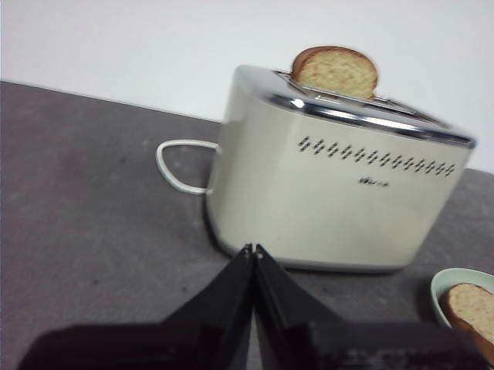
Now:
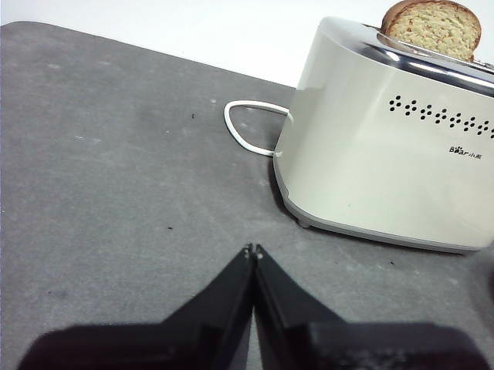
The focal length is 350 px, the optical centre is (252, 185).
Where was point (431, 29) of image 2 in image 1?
[334, 73]
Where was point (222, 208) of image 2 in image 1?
[154, 254]
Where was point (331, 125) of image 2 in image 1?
[252, 165]
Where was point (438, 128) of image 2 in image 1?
[346, 163]
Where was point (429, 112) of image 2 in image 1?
[336, 150]
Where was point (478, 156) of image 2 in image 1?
[386, 185]
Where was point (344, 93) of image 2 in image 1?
[260, 136]
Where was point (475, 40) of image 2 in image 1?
[373, 81]
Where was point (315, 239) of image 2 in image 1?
hidden
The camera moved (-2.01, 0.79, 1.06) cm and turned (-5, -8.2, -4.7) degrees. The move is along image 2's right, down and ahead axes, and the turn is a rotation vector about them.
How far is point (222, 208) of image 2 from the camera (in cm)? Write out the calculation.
In image 1: (154, 254)
Lens distortion: small
Without the rotation = (154, 254) rotated by (5, 8.2, 4.7) degrees = (203, 215)
Shift in x = 203 - 222 = -19 px
Pixels from centre = 203 - 252 = -49 px
Depth = (focal length × move right - pixels from centre × move ahead) / shift = (350 × (-2.01) - (-49) × 1.06) / (-19) = (-703.5 - (-51.94)) / (-19) = -651.56 / (-19) = 34.3 cm
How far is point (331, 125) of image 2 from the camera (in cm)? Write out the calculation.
In image 1: (252, 165)
Lens distortion: small
Without the rotation = (252, 165) rotated by (5, 8.2, 4.7) degrees = (306, 136)
Shift in x = 306 - 331 = -25 px
Pixels from centre = 306 - 252 = 54 px
Depth = (focal length × move right - pixels from centre × move ahead) / shift = (350 × (-2.01) - 54 × 1.06) / (-25) = (-703.5 - 57.24) / (-25) = -760.74 / (-25) = 30.4 cm
